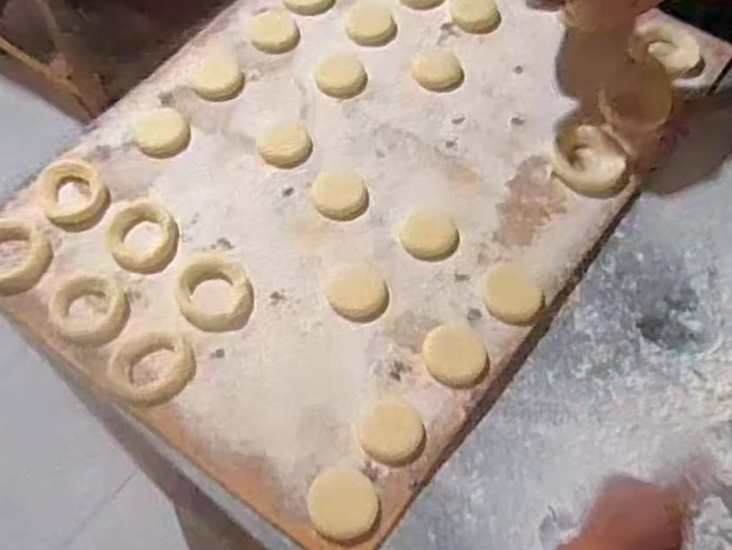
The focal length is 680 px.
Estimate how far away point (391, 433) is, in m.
0.49
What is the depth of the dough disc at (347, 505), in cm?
46.7
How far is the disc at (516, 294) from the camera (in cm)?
53.7
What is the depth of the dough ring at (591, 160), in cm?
59.3
